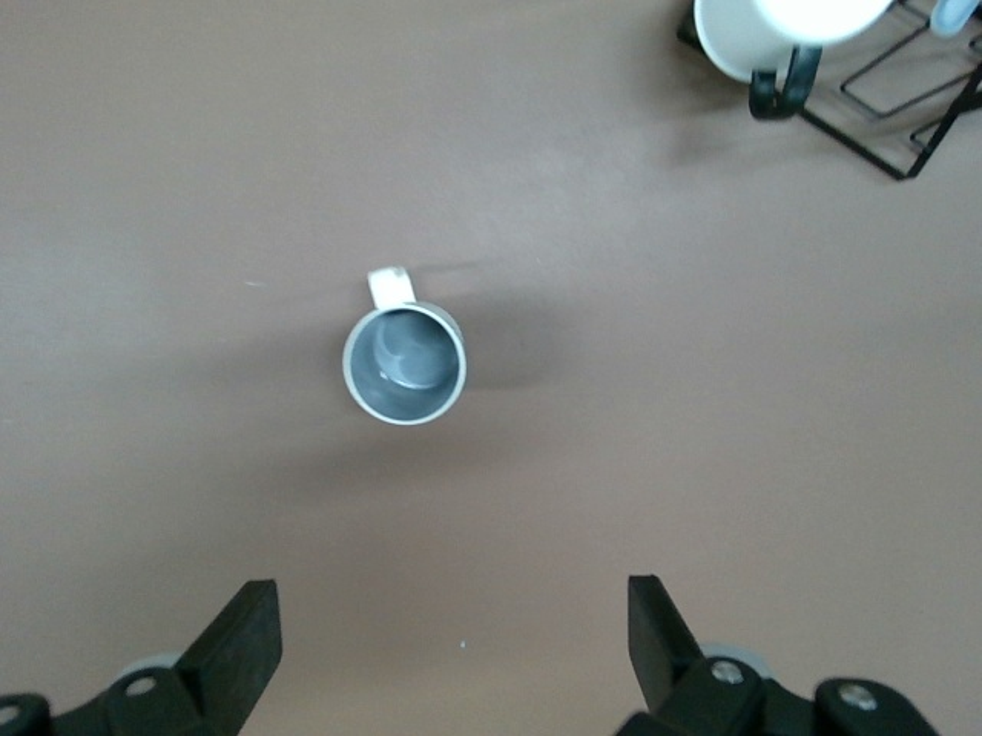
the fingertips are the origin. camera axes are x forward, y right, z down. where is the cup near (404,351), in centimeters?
(33.5, -6.5, -7.5)
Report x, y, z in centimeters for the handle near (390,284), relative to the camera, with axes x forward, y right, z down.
(44.4, -7.8, -6.4)
